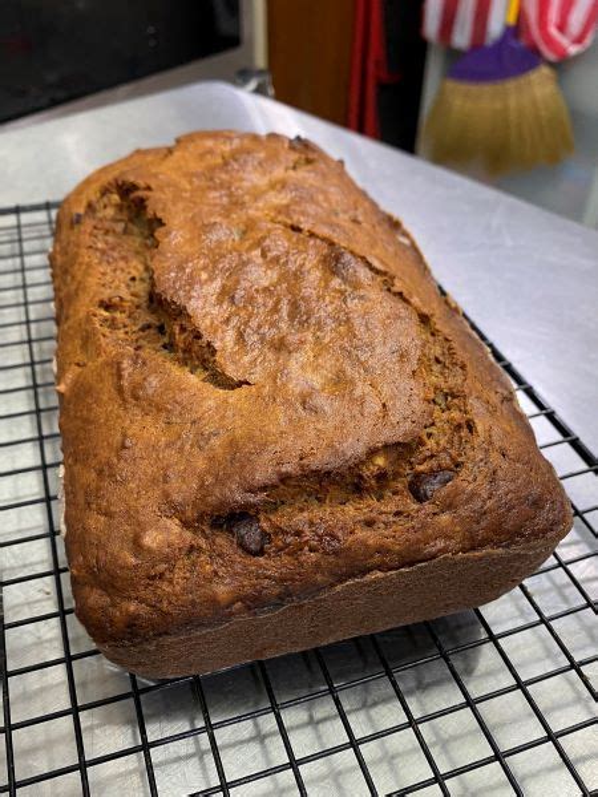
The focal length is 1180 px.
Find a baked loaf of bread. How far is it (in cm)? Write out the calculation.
Location: (275, 415)
Edge pixels: (124, 160), (399, 622)
Size in pixels = sqrt((399 - 124)**2 + (622 - 160)**2) = 538 px
Physical size ~ 15.5 cm
Depth = focal length * physical size / size in pixels = 1180 * 15.5 / 538 = 34.0 cm
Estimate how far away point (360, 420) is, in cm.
33.2
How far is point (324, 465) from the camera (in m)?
0.325
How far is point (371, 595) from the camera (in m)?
0.334
